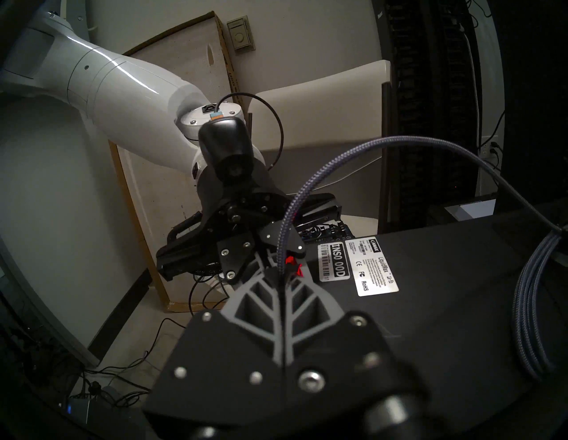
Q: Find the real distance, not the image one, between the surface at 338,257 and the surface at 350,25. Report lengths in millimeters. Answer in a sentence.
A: The actual distance between the surface at 338,257 and the surface at 350,25 is close to 950 mm.
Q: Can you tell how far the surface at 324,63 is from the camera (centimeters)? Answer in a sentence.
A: The range from the camera to the surface at 324,63 is 79.3 cm.
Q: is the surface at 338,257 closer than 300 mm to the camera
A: Yes
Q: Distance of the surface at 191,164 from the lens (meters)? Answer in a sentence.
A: From the viewpoint of this photo, the surface at 191,164 is 0.229 m away.
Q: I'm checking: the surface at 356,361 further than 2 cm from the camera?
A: Yes
